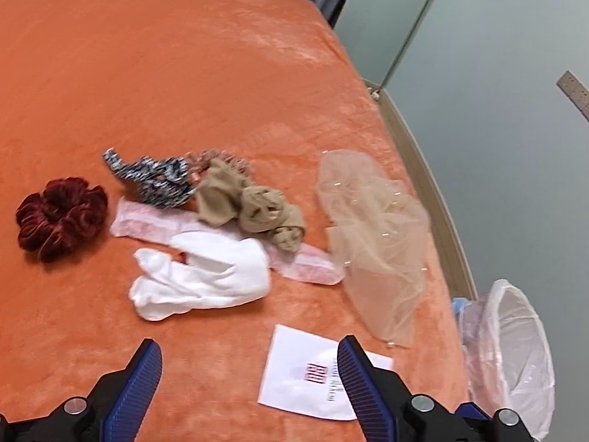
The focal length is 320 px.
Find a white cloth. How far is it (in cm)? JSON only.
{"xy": [224, 271], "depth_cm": 23.7}
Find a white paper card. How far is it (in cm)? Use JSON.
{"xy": [302, 381], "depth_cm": 23.3}
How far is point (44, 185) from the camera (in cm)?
25.6
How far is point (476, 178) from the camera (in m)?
1.09
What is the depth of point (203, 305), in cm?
23.5
